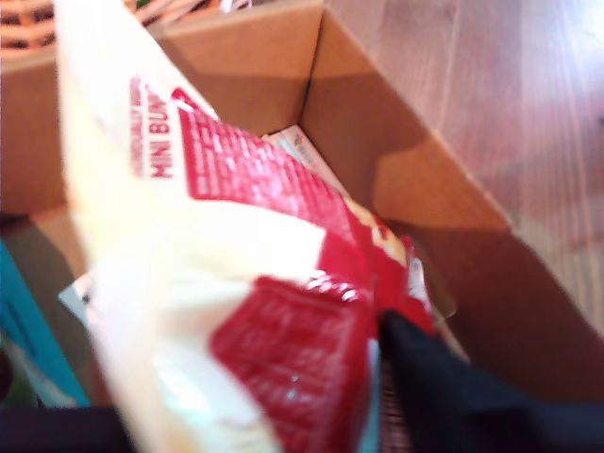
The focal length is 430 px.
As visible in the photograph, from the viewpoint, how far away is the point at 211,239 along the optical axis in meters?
0.081

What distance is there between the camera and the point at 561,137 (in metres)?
0.240

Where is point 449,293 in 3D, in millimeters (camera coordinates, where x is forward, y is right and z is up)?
(171, 56, -25)

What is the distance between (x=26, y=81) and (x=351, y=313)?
112 millimetres

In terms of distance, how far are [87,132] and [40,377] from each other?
0.093m

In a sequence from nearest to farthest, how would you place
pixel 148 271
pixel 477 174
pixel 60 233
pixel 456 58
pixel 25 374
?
pixel 148 271
pixel 25 374
pixel 60 233
pixel 477 174
pixel 456 58

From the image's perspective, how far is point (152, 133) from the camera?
0.089m

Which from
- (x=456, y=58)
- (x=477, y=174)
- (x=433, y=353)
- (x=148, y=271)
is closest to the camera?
(x=148, y=271)

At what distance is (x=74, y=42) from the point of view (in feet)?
0.286

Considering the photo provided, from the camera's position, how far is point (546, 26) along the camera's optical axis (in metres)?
0.290

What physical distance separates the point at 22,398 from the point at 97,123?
0.317 feet

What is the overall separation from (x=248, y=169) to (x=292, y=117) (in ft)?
0.378

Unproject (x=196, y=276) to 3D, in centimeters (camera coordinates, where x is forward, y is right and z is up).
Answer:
(7.7, -2.0, -0.8)

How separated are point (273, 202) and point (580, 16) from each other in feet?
1.085

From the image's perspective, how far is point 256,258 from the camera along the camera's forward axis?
0.272 ft

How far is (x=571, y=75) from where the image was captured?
0.882 feet

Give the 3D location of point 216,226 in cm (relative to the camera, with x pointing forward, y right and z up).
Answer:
(8.3, -1.8, 0.1)

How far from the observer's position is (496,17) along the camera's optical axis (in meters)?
0.284

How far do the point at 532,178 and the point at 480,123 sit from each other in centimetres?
4.1

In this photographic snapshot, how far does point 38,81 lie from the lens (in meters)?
0.123

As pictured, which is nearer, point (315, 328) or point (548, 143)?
point (315, 328)

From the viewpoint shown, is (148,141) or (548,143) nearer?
(148,141)

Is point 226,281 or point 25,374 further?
point 25,374
